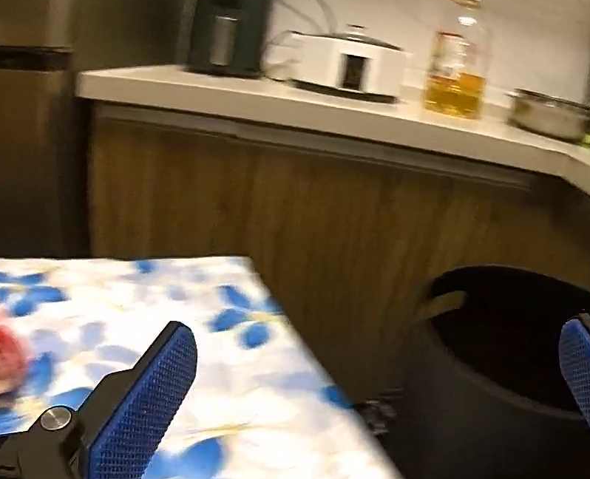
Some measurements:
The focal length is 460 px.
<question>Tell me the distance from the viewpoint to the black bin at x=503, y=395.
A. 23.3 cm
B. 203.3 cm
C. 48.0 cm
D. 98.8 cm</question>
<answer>A</answer>
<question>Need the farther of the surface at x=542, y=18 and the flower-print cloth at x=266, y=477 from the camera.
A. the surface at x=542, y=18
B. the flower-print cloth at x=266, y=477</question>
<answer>A</answer>
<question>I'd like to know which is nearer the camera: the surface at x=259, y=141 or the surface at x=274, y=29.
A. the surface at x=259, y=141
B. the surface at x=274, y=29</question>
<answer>A</answer>
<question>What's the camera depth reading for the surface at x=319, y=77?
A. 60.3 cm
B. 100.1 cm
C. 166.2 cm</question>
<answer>B</answer>
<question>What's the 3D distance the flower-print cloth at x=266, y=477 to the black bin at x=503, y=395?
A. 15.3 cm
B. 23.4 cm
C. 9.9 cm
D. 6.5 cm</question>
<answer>A</answer>
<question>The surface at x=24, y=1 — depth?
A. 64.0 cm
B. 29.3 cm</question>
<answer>A</answer>
